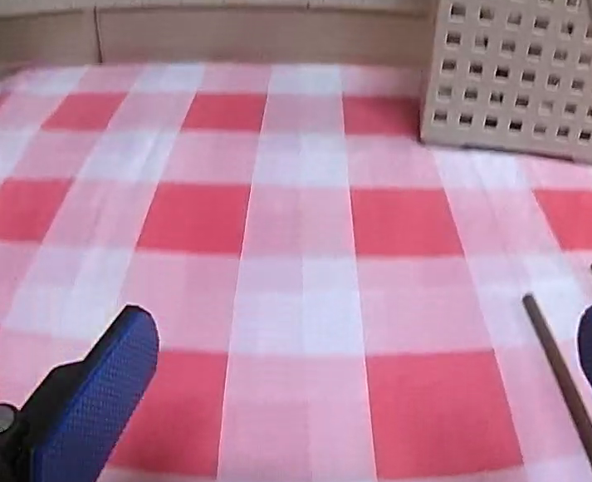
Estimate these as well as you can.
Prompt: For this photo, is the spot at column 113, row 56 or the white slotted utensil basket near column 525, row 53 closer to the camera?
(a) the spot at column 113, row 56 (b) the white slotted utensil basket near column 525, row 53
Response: (b)

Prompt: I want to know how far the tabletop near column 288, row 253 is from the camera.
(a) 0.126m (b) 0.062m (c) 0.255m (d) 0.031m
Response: (c)

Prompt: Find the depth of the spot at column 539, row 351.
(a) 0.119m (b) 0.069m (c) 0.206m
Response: (c)

